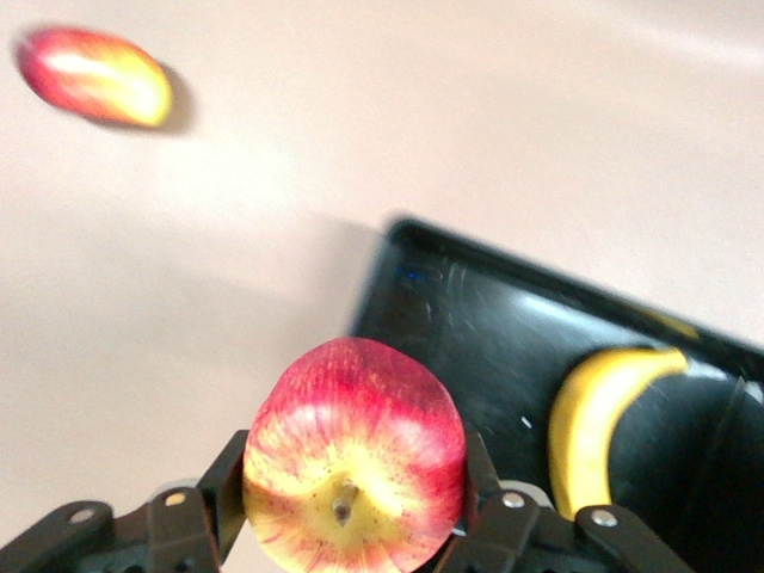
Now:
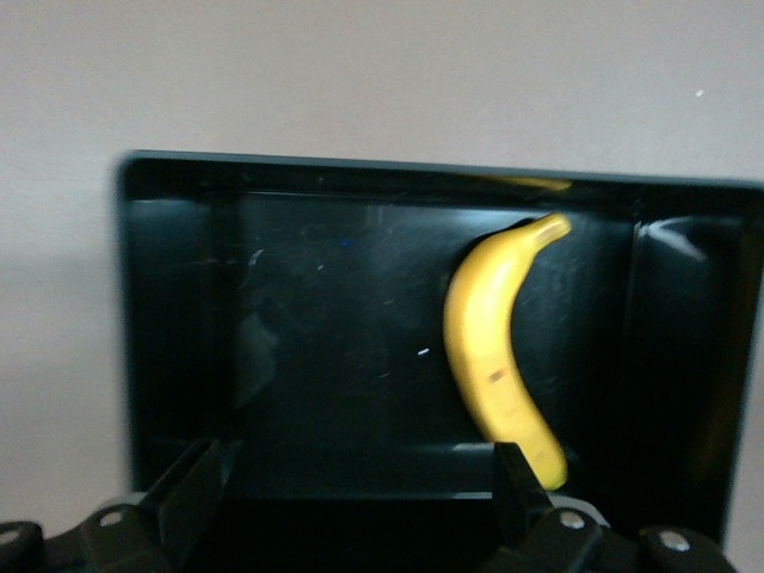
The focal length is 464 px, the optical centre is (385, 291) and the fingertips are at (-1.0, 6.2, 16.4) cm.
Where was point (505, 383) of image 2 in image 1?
[595, 473]
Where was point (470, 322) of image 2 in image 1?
[581, 414]
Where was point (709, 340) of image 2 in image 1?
out of view
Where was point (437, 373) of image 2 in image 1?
[532, 444]
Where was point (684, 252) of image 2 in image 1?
out of view
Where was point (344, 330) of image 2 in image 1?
[469, 380]
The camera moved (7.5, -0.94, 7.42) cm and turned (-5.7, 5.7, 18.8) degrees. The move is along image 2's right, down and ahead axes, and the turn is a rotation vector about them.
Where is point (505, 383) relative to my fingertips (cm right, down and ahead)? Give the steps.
Same point in image 1: (595, 473)
Lens distortion: small
Corrected for the turn = (595, 473) rotated by (5.7, -5.7, -18.8) degrees = (574, 352)
Shift in x = 574 − 505 = 69 px
Pixels from centre = 574 − 385 = 189 px
Depth = (focal length × move right − pixels from centre × move ahead) ÷ shift = (464 × 7.5 − 189 × 7.42) ÷ 69 = (3480 − 1402.38) ÷ 69 = 2077.62 ÷ 69 = 30.1 cm
Right of the camera = (x − centre x) × depth ÷ focal length = (505 − 385) × 30.1 ÷ 464 = 7.8 cm
Down from the camera = (y − centre y) × depth ÷ focal length = (383 − 291) × 30.1 ÷ 464 = 6.0 cm
From the fingertips = (right, down, depth) − fingertips = (7.8, 6.0, 30.1) − (-1.0, 6.2, 16.4) = (8.8, -0.2, 13.7) cm
Between the fingers? no
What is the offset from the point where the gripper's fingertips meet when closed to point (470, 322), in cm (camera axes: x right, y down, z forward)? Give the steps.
Same point in image 1: (581, 414)
Lens distortion: small
Corrected for the turn = (581, 414) rotated by (5.7, -5.7, -18.8) degrees = (547, 305)
Shift in x = 547 − 470 = 77 px
Pixels from centre = 547 − 385 = 162 px
Depth = (focal length × move right − pixels from centre × move ahead) ÷ shift = (464 × 7.5 − 162 × 7.42) ÷ 77 = (3480 − 1202.04) ÷ 77 = 2277.96 ÷ 77 = 29.6 cm
Right of the camera = (x − centre x) × depth ÷ focal length = (470 − 385) × 29.6 ÷ 464 = 5.4 cm
Down from the camera = (y − centre y) × depth ÷ focal length = (322 − 291) × 29.6 ÷ 464 = 2.0 cm
From the fingertips = (right, down, depth) − fingertips = (5.4, 2.0, 29.6) − (-1.0, 6.2, 16.4) = (6.4, -4.2, 13.2) cm
Between the fingers? no
